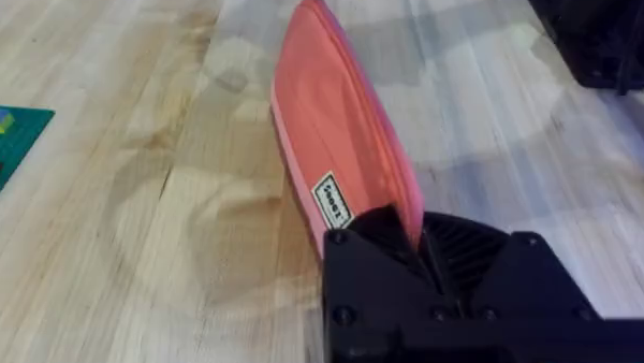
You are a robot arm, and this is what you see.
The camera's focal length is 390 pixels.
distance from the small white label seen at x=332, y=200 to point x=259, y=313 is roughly 9.0 centimetres
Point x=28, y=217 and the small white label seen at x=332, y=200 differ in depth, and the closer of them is the small white label seen at x=332, y=200.
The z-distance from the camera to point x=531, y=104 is 37.4 centimetres.
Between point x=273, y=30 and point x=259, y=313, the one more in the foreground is point x=259, y=313.
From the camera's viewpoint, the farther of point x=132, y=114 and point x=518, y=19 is point x=518, y=19.
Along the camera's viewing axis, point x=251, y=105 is 35.4 centimetres out.
